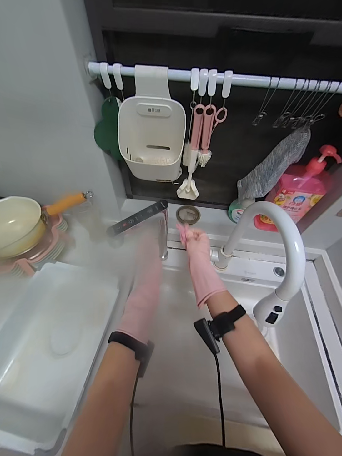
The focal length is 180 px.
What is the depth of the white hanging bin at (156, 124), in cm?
45.3
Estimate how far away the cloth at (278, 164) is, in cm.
48.6
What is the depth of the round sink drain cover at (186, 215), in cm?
63.3
